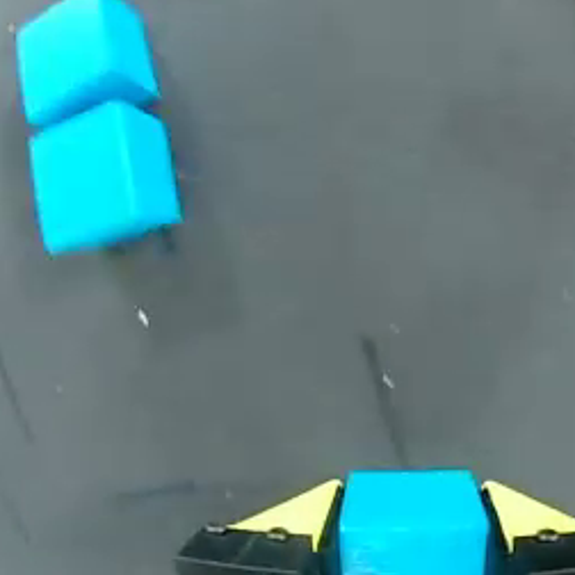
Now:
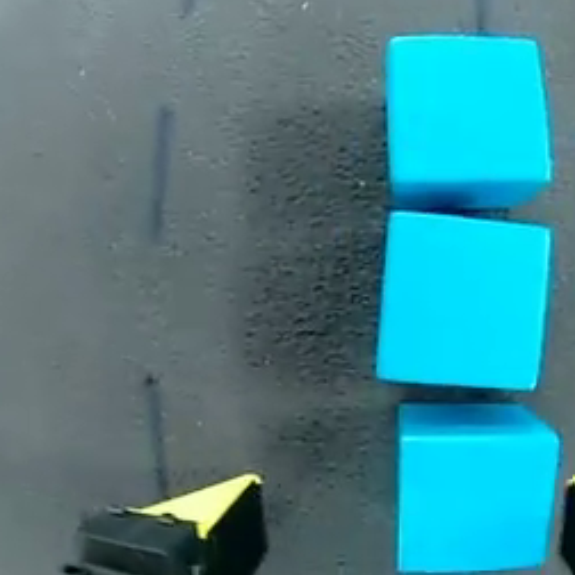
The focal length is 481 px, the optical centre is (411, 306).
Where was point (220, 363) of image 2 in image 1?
[17, 294]
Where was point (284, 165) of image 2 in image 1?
[17, 141]
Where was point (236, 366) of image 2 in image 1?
[25, 291]
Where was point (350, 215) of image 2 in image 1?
hidden
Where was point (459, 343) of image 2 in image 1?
[83, 201]
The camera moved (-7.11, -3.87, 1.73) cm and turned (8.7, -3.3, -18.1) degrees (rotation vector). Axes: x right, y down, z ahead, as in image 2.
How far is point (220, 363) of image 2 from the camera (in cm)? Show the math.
Same point in image 1: (17, 294)
Lens distortion: too large to triangulate
Depth by eye ≈ 11.1 cm
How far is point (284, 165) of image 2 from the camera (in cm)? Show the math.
Same point in image 1: (17, 141)
Lens distortion: too large to triangulate
Depth by eye ≈ 11.0 cm
